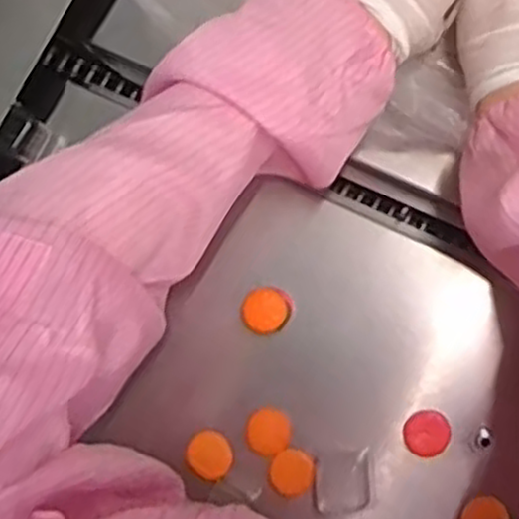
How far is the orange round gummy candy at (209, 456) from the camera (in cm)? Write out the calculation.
Edge pixels: (209, 429), (209, 481)
True size ≈ 3.4 cm
Size in pixels = 481 − 429 = 52 px
Focal length ≈ 750 px
Depth = focal length × true size ÷ size in pixels = 750 × 3.4 ÷ 52 = 49.0 cm
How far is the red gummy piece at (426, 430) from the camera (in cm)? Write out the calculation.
Edge pixels: (402, 434), (451, 434)
True size ≈ 3.2 cm
Size in pixels = 451 − 402 = 49 px
Depth = focal length × true size ÷ size in pixels = 750 × 3.2 ÷ 49 = 49.0 cm
